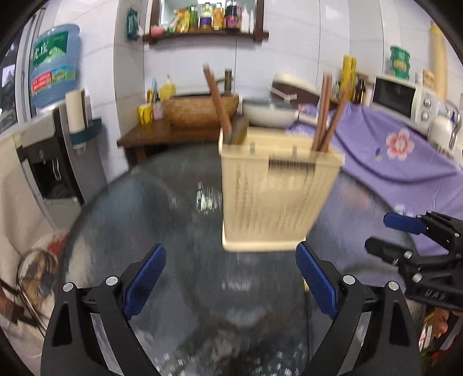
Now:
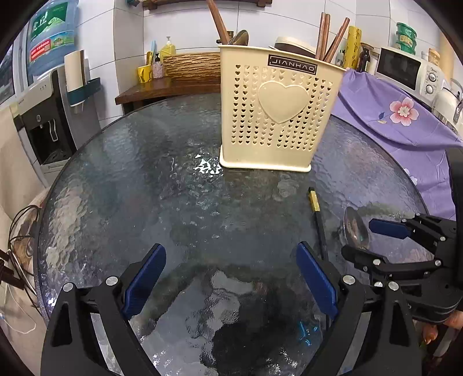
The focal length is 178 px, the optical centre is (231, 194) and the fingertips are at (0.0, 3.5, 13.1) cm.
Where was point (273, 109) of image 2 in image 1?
[272, 205]
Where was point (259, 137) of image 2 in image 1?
[258, 225]
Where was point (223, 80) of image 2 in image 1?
[225, 183]
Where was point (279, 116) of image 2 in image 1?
[277, 210]
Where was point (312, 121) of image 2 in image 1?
[308, 209]
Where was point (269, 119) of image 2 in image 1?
[268, 212]
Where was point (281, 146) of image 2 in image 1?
[279, 230]
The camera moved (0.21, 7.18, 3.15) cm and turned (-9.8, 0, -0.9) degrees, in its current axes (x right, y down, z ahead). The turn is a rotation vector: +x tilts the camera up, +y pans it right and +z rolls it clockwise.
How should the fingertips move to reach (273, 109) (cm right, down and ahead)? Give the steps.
Match in image 1: (272, 205)
Lens distortion: too large to triangulate
Depth ~ 17.5 cm
Right of the camera ~ 4.6 cm
Down from the camera ~ -9.4 cm
Offset = (right, down, depth) - fingertips = (4.6, -9.4, 17.5) - (0.0, 3.5, 13.1) = (4.6, -12.9, 4.4) cm
Is that point where the fingertips would close? no
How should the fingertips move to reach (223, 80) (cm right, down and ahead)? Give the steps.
Match in image 1: (225, 183)
Lens distortion: too large to triangulate
Depth ~ 15.4 cm
Right of the camera ~ -0.7 cm
Down from the camera ~ -11.6 cm
Offset = (right, down, depth) - fingertips = (-0.7, -11.6, 15.4) - (0.0, 3.5, 13.1) = (-0.7, -15.1, 2.3) cm
Is that point where the fingertips would close? no
